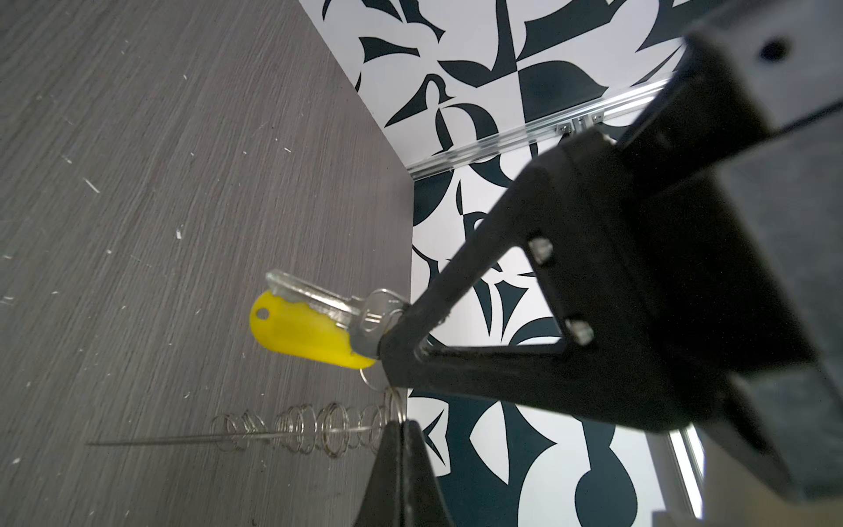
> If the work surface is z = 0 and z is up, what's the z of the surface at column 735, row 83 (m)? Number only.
0.295
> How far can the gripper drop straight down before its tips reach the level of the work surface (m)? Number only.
0.217
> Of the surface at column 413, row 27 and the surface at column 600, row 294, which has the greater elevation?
surface at column 600, row 294
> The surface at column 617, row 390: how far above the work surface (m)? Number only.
0.277
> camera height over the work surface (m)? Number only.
0.265
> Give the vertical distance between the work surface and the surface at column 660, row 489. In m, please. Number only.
0.368
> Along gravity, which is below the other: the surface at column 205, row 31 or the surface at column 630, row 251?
surface at column 205, row 31
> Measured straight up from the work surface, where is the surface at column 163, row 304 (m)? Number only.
0.000
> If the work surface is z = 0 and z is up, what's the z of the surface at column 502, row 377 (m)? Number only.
0.250
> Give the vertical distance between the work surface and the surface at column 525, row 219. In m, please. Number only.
0.264
